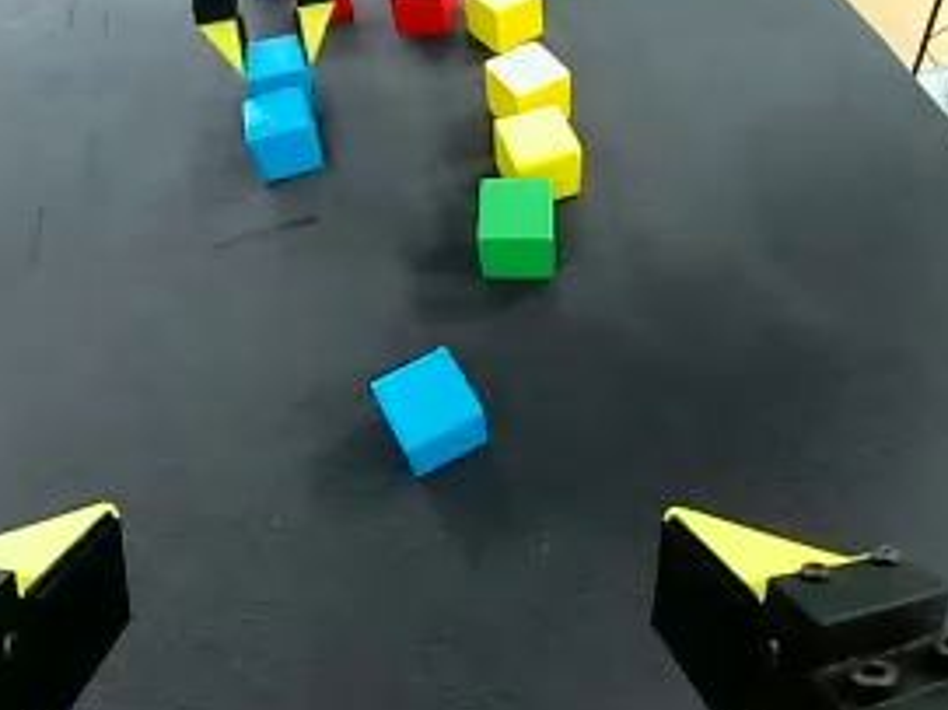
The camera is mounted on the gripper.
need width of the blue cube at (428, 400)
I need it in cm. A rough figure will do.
Width-wise, the blue cube at (428, 400) comes in at 3 centimetres.
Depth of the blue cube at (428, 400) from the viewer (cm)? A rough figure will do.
From the lens, the blue cube at (428, 400) is about 25 centimetres away.
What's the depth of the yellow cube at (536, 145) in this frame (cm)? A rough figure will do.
The yellow cube at (536, 145) has a depth from the camera of 31 centimetres.
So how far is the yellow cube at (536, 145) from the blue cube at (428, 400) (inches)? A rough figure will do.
Taking depth into account, the yellow cube at (536, 145) and the blue cube at (428, 400) are 5 inches apart.
